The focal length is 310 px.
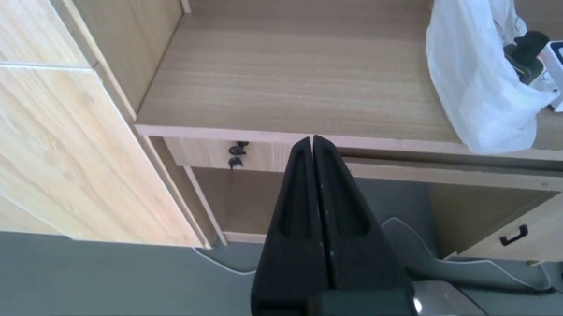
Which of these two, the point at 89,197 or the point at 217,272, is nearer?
the point at 89,197

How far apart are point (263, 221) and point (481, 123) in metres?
0.741

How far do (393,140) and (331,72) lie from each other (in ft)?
0.601

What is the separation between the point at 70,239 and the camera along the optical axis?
1.140 m

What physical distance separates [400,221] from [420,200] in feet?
0.414

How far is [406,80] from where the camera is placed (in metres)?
0.589

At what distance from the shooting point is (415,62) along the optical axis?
621 millimetres

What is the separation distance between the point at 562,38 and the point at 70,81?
0.942 m

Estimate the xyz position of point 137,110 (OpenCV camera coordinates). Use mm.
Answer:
(-245, -80, 534)

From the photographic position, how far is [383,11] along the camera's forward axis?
72.5cm

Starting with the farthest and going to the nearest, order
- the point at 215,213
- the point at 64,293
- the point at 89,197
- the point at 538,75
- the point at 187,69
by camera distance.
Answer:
1. the point at 64,293
2. the point at 215,213
3. the point at 89,197
4. the point at 187,69
5. the point at 538,75

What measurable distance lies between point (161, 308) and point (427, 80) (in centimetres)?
100.4

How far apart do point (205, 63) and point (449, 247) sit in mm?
970

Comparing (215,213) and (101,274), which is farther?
(101,274)

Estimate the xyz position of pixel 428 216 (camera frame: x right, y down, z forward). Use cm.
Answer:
(55.6, 22.2, 118.3)

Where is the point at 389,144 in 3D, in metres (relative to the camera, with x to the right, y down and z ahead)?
(0.175, -0.022, 0.510)

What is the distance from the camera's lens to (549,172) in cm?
60.4

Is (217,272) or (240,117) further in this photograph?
(217,272)

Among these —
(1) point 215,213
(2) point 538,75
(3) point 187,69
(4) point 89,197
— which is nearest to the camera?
(2) point 538,75

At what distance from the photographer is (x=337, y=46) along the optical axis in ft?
2.114

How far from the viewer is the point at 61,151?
0.605m

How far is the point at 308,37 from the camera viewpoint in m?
0.657

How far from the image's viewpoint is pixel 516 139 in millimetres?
476
